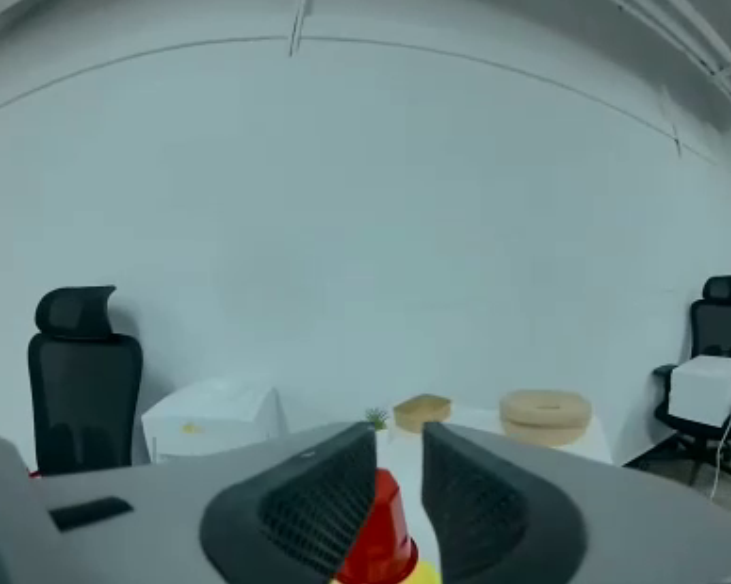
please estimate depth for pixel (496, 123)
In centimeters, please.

approx. 102.8 cm

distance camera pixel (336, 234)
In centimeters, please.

approx. 95.7 cm

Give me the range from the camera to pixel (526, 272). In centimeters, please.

approx. 102.9 cm

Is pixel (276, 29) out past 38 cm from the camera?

yes

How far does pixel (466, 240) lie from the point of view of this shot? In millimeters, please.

approx. 1005 mm

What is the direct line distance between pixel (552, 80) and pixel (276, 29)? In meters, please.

approx. 1.375 m

